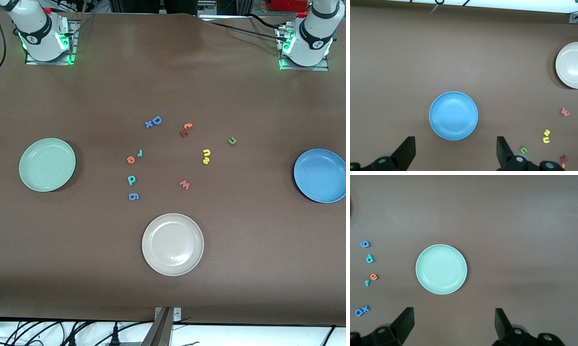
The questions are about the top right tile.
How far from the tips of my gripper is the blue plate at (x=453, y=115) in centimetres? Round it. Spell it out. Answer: forty-two centimetres
